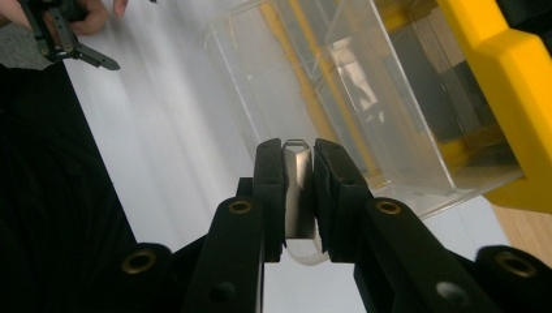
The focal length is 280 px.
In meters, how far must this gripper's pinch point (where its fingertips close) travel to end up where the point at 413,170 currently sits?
0.079

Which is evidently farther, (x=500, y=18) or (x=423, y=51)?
(x=423, y=51)

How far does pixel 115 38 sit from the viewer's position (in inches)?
16.30

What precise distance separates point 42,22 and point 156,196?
238 mm

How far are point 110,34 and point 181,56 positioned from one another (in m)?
0.110

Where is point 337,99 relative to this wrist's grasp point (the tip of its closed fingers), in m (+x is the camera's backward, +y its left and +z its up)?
(-0.203, -0.061, 0.070)

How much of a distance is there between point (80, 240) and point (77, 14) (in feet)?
1.082

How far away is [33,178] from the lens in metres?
0.421

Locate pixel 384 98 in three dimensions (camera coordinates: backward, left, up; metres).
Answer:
(-0.155, -0.060, 0.032)

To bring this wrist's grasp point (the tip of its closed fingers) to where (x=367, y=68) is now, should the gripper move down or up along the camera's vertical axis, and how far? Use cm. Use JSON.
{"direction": "up", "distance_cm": 5.7}

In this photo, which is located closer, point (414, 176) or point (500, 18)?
point (500, 18)

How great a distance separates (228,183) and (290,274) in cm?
15.9

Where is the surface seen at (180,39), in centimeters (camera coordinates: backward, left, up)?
(-41.9, 14.1, 17.3)

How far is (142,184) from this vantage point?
404 millimetres

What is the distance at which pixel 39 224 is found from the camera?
1.331ft

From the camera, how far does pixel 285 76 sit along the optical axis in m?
0.419

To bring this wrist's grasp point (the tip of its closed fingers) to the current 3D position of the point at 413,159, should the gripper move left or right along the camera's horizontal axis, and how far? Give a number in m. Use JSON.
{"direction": "right", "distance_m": 0.065}

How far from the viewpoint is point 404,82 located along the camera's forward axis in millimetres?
130

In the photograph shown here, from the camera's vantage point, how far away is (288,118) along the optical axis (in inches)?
16.53

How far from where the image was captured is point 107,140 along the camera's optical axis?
0.405 m

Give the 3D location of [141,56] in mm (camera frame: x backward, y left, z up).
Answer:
(-414, 197, 146)

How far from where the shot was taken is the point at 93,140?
18.67 inches

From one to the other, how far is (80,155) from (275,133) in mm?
334

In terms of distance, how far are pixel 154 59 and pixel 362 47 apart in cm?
35.4

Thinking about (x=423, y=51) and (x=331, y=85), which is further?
(x=331, y=85)

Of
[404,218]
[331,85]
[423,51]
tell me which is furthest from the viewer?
[331,85]

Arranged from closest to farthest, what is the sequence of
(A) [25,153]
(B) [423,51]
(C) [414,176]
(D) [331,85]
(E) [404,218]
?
(E) [404,218] < (C) [414,176] < (B) [423,51] < (D) [331,85] < (A) [25,153]
